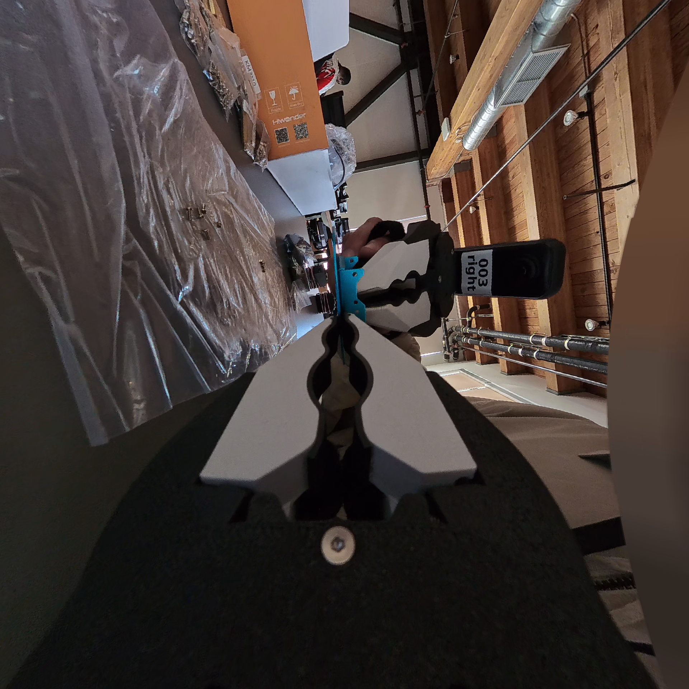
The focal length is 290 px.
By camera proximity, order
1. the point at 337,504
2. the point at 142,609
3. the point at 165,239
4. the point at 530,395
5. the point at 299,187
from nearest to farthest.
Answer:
the point at 142,609 < the point at 165,239 < the point at 337,504 < the point at 299,187 < the point at 530,395

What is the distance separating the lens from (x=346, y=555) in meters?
0.052

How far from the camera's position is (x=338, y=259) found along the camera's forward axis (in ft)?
0.483

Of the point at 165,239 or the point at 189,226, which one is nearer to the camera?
the point at 165,239

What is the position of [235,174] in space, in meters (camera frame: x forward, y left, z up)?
(0.248, 0.094, 0.146)

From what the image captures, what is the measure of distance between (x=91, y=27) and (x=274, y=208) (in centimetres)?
30.5

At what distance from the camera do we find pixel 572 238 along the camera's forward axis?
3.354 metres

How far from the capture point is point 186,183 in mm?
170

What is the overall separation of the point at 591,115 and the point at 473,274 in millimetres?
3980

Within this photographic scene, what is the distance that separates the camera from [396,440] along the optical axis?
7.3cm

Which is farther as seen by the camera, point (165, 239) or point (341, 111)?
point (341, 111)

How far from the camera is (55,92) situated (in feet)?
0.305

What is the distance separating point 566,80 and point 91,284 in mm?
4711

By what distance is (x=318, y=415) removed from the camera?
7.9 cm

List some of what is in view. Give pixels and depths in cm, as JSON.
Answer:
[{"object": "bracket", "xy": [352, 279], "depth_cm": 14.2}]

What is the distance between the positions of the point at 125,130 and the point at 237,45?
235 millimetres

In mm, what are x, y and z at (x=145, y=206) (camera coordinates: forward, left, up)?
(130, 89, 62)

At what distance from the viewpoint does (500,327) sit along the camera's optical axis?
15.528ft
